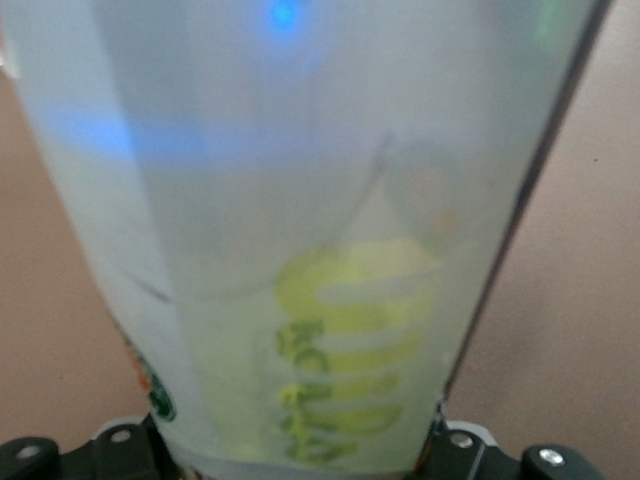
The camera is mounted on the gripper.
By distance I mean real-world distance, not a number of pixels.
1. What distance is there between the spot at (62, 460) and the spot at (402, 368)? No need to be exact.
About 9cm
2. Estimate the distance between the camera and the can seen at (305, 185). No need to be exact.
About 6cm
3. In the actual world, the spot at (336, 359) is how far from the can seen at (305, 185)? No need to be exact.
About 3cm
